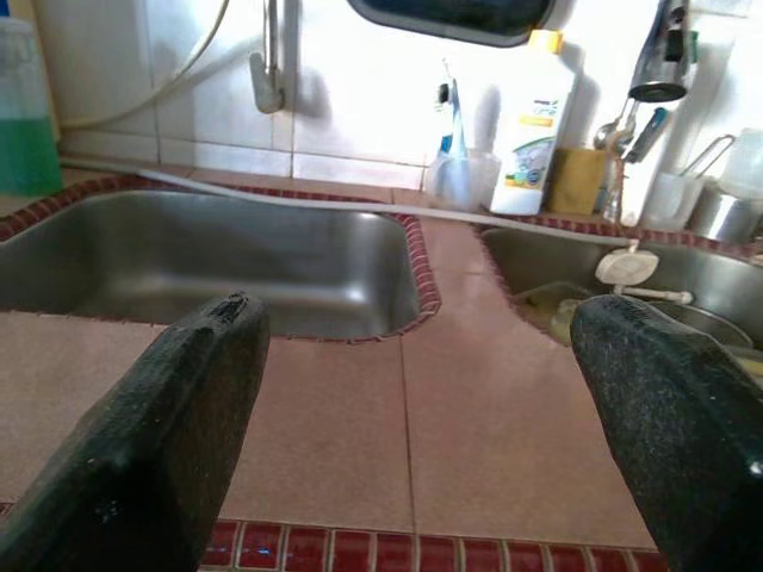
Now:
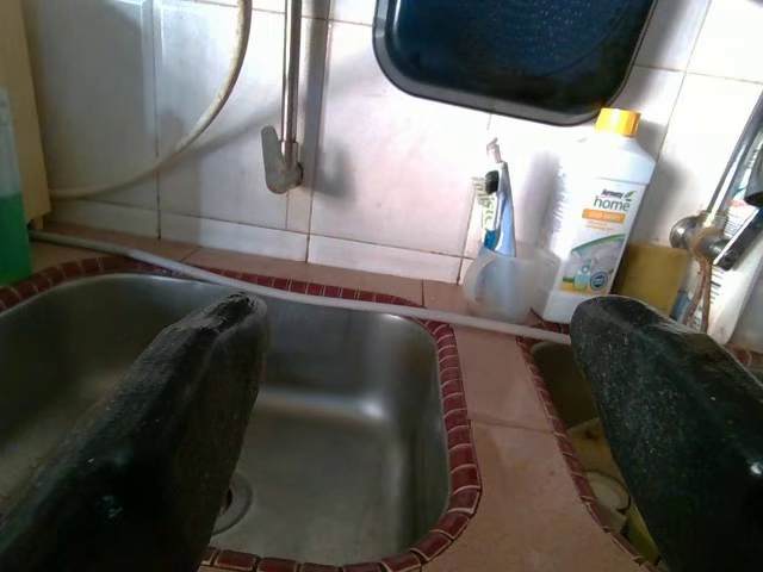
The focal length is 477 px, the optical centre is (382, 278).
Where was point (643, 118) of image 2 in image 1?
[565, 37]
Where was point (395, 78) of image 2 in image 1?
[360, 7]
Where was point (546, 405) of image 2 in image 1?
[489, 262]
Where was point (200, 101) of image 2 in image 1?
[191, 33]
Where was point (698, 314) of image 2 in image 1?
[614, 203]
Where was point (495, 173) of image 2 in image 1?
[446, 85]
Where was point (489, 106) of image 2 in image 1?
[441, 31]
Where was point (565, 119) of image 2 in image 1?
[504, 41]
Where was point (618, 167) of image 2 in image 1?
[546, 80]
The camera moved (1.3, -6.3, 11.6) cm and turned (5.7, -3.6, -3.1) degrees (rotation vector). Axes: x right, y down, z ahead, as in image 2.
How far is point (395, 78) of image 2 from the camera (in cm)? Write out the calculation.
Same point in image 1: (360, 7)
Lens distortion: small
Without the rotation = (360, 7) rotated by (-5.7, 3.6, 3.1) degrees = (403, 67)
Disparity in y = 67 - 78 = -11 px
Pixels from centre = 67 - 278 = -211 px
Depth = (focal length * move down - pixels from centre * move ahead) / disparity = (477 * (-6.3) - (-211) * 11.6) / (-11) = (-3005.1 - (-2447.6)) / (-11) = -557.5 / (-11) = 50.7 cm
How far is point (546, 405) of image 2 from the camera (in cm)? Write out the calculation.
Same point in image 1: (489, 262)
Lens distortion: small
Without the rotation = (489, 262) rotated by (-5.7, 3.6, 3.1) degrees = (521, 316)
Disparity in y = 316 - 405 = -89 px
Pixels from centre = 316 - 278 = 38 px
Depth = (focal length * move down - pixels from centre * move ahead) / disparity = (477 * (-6.3) - 38 * 11.6) / (-89) = (-3005.1 - 440.8) / (-89) = -3445.9 / (-89) = 38.7 cm
